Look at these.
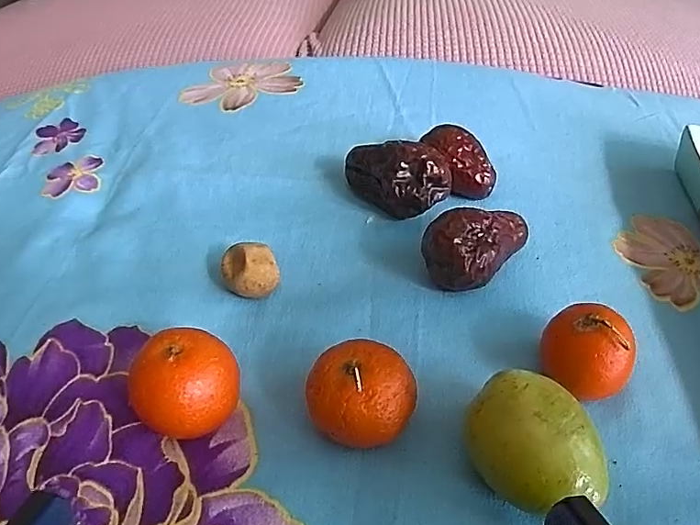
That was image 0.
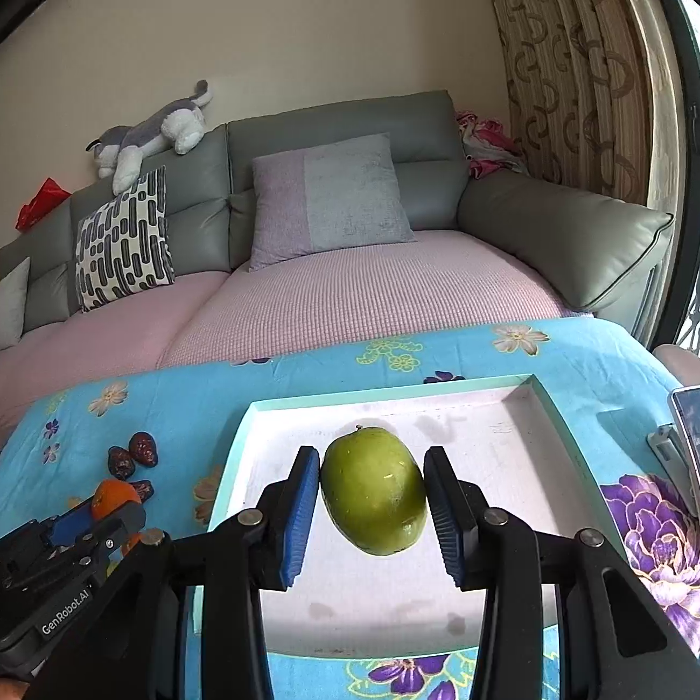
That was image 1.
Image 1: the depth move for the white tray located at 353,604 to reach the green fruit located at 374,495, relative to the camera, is closer
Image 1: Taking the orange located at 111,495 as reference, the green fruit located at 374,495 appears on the right side in the photo.
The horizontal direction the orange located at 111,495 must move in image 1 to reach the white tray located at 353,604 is right.
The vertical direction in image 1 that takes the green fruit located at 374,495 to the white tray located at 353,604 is down.
